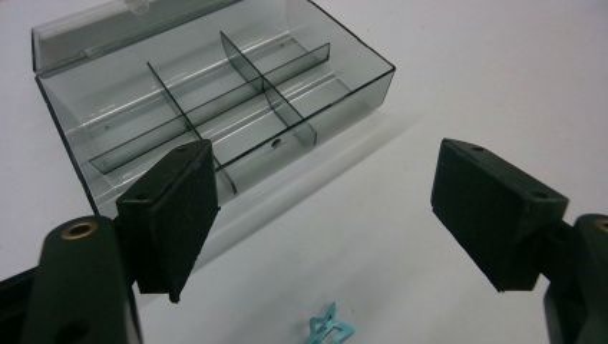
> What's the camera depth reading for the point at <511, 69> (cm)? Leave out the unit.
26.1
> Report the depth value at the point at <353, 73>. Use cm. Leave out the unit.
22.6
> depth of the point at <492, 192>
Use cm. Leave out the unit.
8.1
